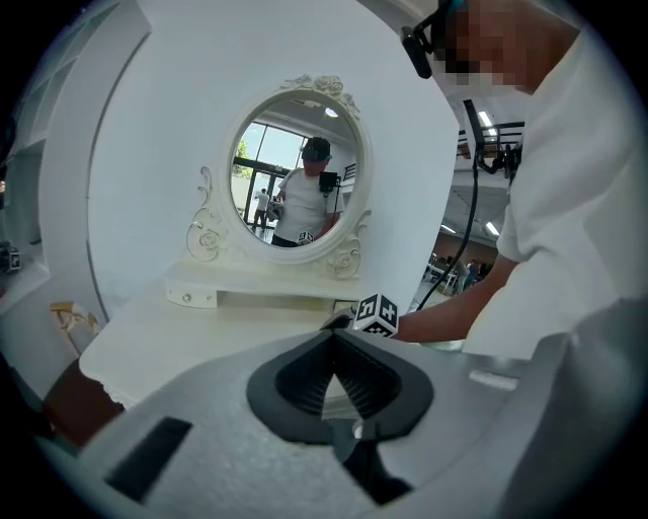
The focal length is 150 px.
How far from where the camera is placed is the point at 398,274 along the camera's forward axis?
0.829m

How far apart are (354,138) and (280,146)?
0.946ft

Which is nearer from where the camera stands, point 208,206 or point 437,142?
point 208,206

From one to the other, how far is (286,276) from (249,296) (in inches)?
6.25

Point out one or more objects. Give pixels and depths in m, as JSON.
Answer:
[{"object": "matching small drawer", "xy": [192, 297], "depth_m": 0.360}]

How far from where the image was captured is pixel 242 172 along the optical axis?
435mm

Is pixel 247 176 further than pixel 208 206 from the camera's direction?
Yes

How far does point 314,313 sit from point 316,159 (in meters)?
0.578

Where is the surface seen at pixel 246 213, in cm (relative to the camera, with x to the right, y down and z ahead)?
(-27.9, -15.9, 48.3)

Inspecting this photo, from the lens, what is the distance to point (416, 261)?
2.844 feet

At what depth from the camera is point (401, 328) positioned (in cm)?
28.6

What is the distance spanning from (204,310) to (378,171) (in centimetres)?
81.5

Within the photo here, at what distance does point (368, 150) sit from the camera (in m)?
0.516

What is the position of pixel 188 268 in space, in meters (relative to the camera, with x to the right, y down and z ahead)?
(-0.460, 0.030, 0.407)

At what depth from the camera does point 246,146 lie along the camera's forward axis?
1.328 ft

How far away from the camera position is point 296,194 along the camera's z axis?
21.04 inches

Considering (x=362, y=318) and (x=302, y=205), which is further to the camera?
(x=302, y=205)

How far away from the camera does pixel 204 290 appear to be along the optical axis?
37.4 cm
